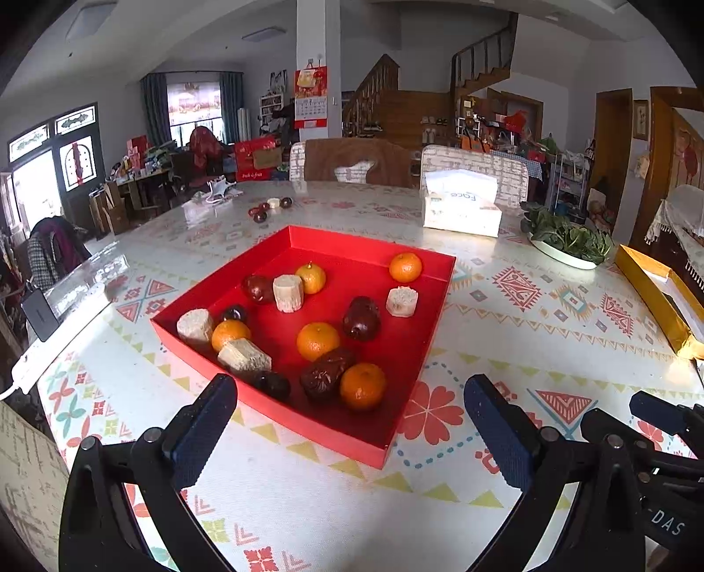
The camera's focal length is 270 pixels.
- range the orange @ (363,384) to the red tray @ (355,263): 204 mm
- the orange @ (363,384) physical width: 29 mm
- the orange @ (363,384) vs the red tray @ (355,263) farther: the red tray
